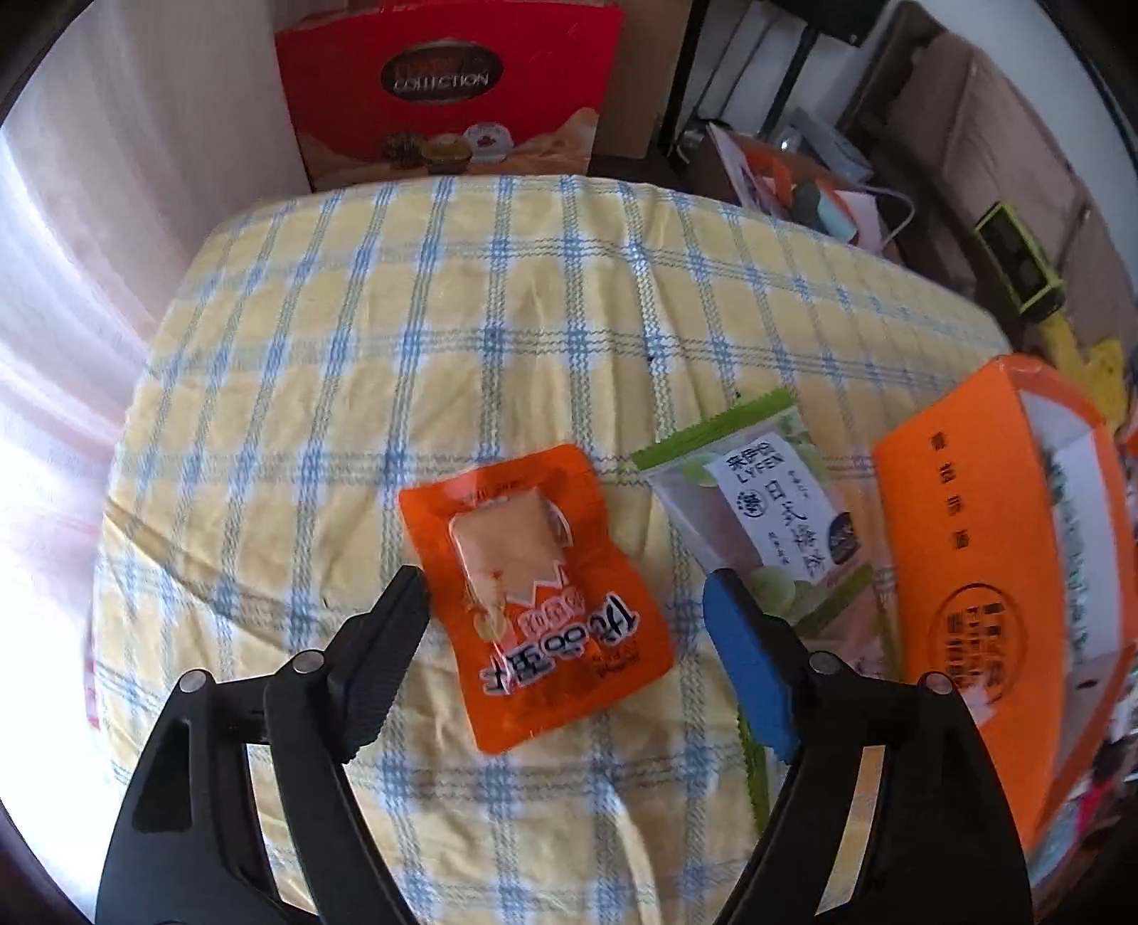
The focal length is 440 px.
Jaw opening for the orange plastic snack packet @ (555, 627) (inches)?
2.2
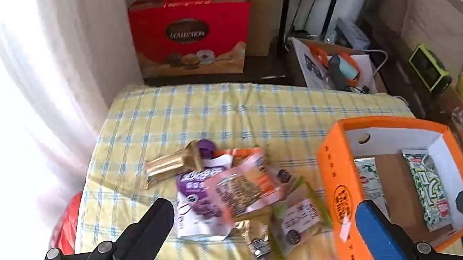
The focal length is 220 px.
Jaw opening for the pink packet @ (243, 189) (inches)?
2.5
